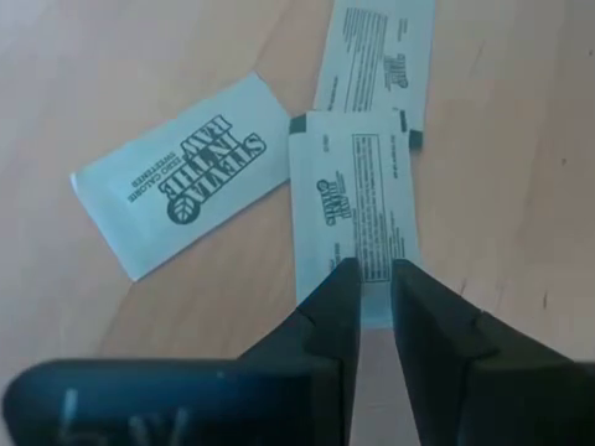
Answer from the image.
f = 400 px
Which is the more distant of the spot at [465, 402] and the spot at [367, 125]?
Given the spot at [465, 402] and the spot at [367, 125], the farther one from the lens is the spot at [367, 125].
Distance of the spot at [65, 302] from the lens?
Along the camera's viewing axis, the spot at [65, 302] is 4.2 in out.
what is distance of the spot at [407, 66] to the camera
The spot at [407, 66] sits 5.0 in from the camera.
